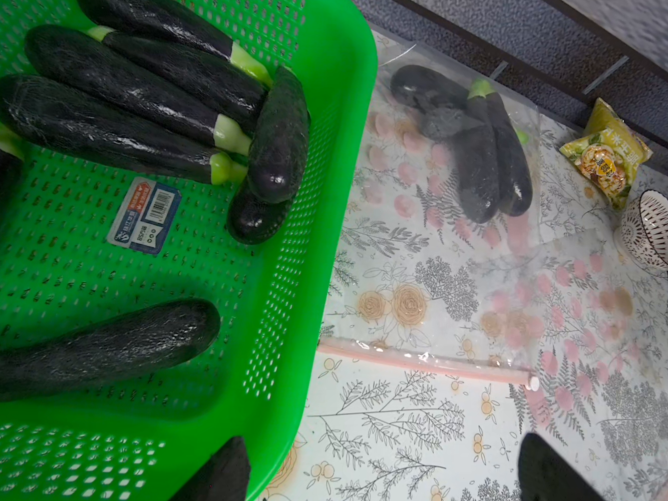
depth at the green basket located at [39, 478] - 16.2 cm.
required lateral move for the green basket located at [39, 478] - Left.
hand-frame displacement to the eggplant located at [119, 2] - 19.9 cm to the left, 13.5 cm up, 25.1 cm forward.
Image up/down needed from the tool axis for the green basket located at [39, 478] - Down.
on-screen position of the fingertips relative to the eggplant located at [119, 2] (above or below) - Below.
